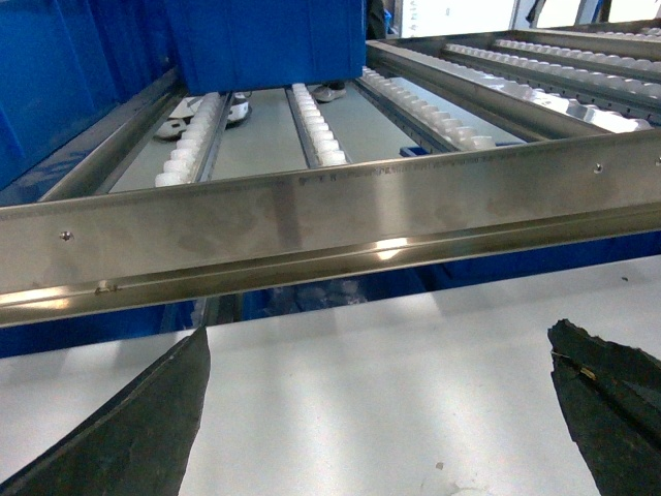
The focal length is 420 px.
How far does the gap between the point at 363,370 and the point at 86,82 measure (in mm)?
496

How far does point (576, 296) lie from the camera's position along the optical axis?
433 mm

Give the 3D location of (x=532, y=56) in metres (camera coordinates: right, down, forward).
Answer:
(0.463, -0.489, 1.000)

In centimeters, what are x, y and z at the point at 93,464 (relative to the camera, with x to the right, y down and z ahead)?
(-3.9, 3.3, 6.7)

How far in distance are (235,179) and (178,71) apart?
1.965 ft

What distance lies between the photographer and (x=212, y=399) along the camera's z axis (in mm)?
355

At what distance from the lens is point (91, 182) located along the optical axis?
0.358 m

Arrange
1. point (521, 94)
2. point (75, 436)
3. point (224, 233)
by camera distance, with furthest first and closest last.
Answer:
point (521, 94), point (224, 233), point (75, 436)

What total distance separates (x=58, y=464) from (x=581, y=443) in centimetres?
10.1

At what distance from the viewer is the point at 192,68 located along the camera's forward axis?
27.63 inches

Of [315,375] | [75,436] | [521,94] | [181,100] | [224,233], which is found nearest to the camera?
[75,436]

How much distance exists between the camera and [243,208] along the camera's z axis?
0.962 ft

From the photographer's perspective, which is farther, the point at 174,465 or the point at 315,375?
the point at 315,375

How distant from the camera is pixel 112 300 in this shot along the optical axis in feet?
1.085

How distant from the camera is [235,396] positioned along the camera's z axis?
35.6 cm

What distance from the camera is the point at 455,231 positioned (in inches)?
13.97

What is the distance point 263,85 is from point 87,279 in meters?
0.566

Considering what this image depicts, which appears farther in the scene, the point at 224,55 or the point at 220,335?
the point at 224,55

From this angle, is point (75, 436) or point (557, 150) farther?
point (557, 150)

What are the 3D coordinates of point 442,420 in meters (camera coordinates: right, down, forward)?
(0.082, 0.130, 0.335)

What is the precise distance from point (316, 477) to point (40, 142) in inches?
16.43

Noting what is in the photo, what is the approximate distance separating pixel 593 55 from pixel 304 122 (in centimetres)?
69.8

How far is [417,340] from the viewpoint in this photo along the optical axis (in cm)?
39.5
